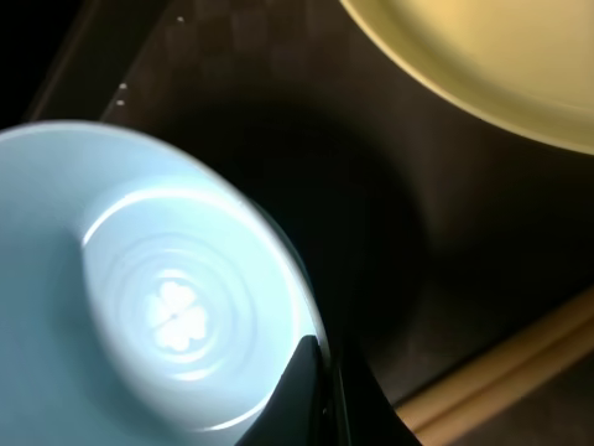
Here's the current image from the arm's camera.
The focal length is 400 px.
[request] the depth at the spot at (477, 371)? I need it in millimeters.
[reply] 117 millimeters
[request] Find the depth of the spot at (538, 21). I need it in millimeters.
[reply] 101 millimeters
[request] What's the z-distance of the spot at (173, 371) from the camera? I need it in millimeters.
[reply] 136 millimeters
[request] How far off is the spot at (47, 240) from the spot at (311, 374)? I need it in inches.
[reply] 4.1 inches
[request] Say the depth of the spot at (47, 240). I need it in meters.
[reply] 0.133 meters
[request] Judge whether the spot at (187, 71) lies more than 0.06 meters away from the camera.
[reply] yes
